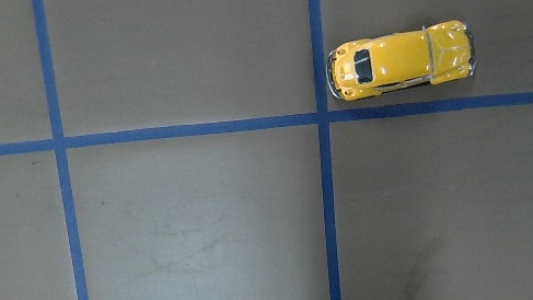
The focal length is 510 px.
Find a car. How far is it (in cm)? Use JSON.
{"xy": [433, 55], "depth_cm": 41.4}
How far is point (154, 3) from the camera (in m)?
0.443
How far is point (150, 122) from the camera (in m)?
0.461
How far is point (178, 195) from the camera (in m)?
0.471
